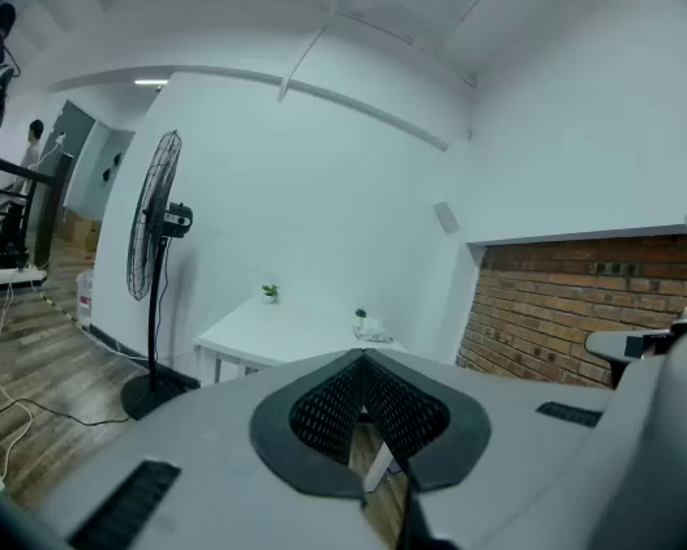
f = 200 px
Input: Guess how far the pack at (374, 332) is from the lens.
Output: 889 mm, roughly.
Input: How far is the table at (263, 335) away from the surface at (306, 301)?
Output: The distance is about 469 mm.
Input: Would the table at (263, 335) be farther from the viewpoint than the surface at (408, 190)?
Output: No.
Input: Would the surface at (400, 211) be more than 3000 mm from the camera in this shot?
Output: No.
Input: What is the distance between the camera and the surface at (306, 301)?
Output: Somewhere near 1103 mm.
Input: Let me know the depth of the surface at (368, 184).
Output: Looks like 1100 mm.
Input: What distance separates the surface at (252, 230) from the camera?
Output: Approximately 1012 mm.
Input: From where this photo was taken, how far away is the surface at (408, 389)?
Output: It's 75 mm away.
